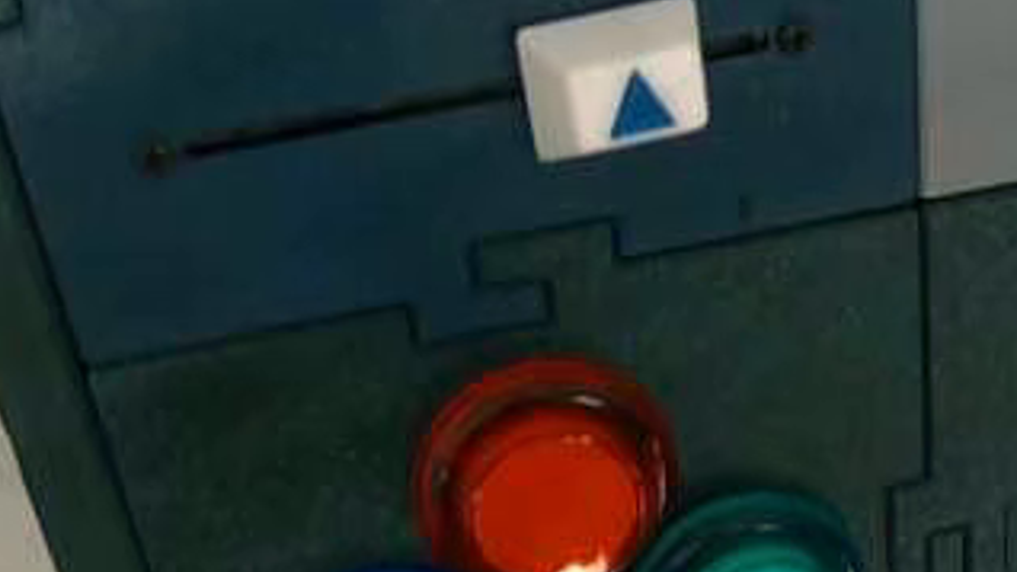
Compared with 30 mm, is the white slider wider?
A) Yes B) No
B) No
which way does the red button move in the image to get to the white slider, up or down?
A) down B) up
B) up
